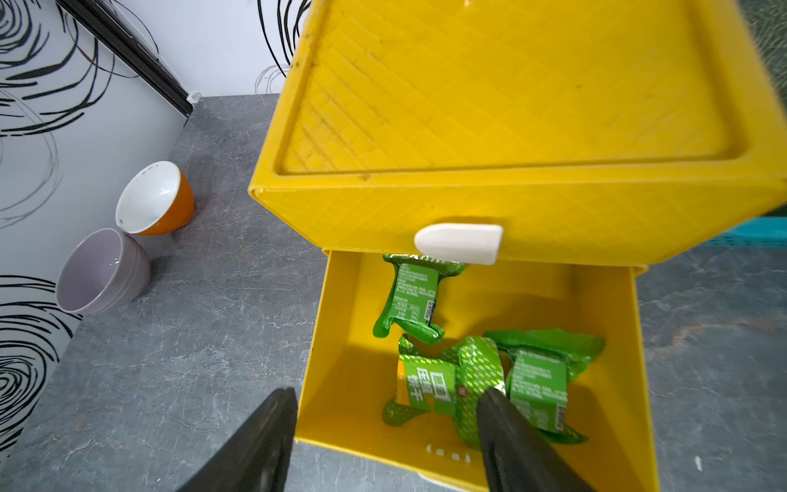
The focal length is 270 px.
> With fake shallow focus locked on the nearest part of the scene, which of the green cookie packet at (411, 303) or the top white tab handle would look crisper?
The top white tab handle.
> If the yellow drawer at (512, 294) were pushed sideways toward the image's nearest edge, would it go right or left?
Right.
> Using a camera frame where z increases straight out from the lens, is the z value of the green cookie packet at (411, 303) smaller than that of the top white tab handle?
No.
